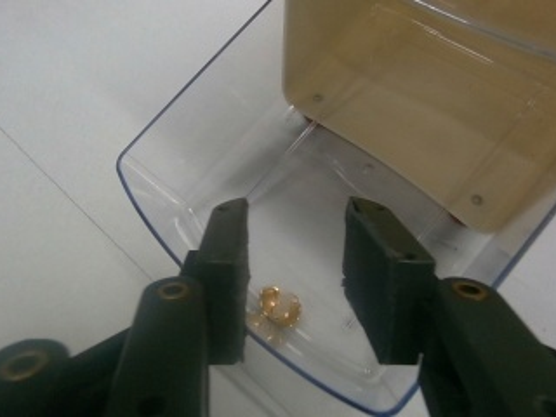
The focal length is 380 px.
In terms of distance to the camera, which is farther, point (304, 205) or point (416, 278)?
point (304, 205)

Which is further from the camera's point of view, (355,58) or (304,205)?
(355,58)

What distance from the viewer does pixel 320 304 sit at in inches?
6.71

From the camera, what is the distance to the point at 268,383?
155mm

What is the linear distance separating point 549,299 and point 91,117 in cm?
25.9

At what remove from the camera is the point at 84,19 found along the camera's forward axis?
10.57 inches

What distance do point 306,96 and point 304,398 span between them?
5.83 inches

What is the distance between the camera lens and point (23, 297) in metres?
0.174

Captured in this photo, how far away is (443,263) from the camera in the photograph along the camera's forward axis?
179 millimetres

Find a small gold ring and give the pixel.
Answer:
(280,306)

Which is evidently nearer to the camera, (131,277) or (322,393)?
(322,393)

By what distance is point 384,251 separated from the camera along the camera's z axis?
0.078 meters

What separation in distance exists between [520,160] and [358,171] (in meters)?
0.076

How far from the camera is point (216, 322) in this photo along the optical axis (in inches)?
3.05

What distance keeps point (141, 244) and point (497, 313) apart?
16.0 cm

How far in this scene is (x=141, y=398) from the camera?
0.154 feet

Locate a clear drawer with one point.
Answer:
(157,197)

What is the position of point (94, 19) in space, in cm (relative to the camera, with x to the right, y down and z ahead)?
(-13.4, -13.7, 26.8)

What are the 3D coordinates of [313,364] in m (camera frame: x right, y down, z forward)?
(0.015, 0.065, 0.159)
